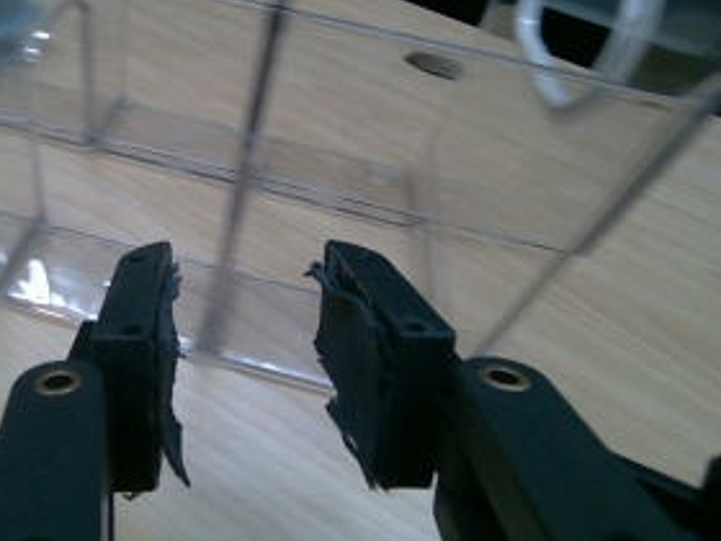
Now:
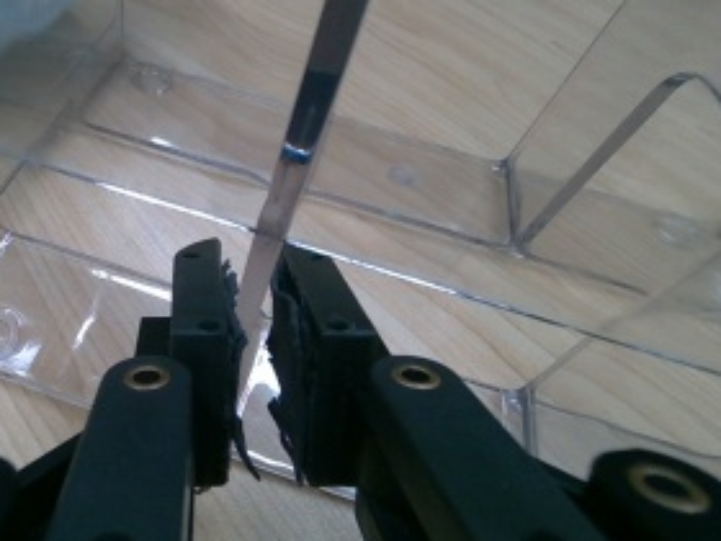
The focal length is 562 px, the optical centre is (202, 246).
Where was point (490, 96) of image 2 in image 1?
[158, 86]
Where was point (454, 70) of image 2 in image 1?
[132, 71]
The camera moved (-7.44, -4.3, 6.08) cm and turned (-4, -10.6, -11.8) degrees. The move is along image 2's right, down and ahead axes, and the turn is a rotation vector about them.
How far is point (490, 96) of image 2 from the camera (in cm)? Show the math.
Same point in image 1: (158, 86)
Lens distortion: small
With the camera's turn undone = (158, 86) rotated by (4, 10.6, 11.8) degrees = (301, 46)
Parallax in x = 301 - 490 = -189 px
Pixels from centre = 301 - 202 = 99 px
Depth = (focal length · move right - pixels from centre · move ahead) / parallax = (562 · (-7.44) - 99 · 6.08) / (-189) = (-4181.28 - 601.92) / (-189) = -4783.2 / (-189) = 25.3 cm
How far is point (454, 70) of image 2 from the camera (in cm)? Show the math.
Same point in image 1: (132, 71)
Lens distortion: small
With the camera's turn undone = (132, 71) rotated by (4, 10.6, 11.8) degrees = (278, 27)
Parallax in x = 278 - 454 = -176 px
Pixels from centre = 278 - 202 = 76 px
Depth = (focal length · move right - pixels from centre · move ahead) / parallax = (562 · (-7.44) - 76 · 6.08) / (-176) = (-4181.28 - 462.08) / (-176) = -4643.36 / (-176) = 26.4 cm
